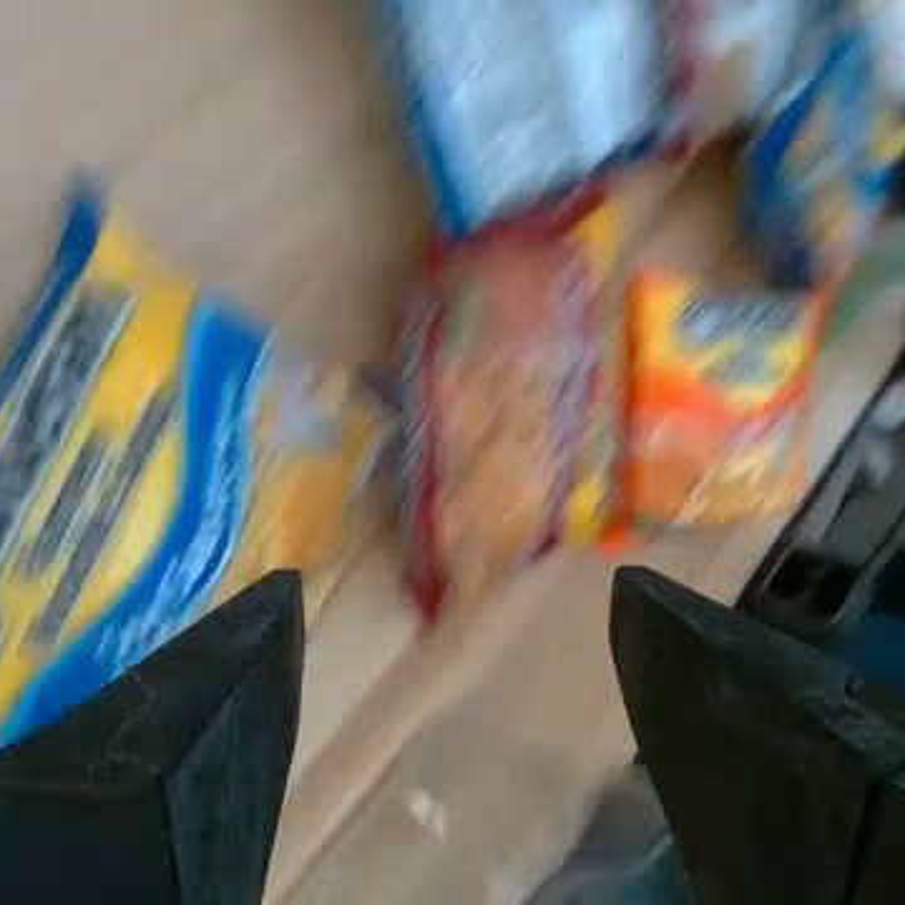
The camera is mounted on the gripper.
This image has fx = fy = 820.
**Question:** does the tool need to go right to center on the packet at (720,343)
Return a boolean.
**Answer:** True

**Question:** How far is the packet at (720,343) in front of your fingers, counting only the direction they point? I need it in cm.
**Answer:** 23.8 cm.

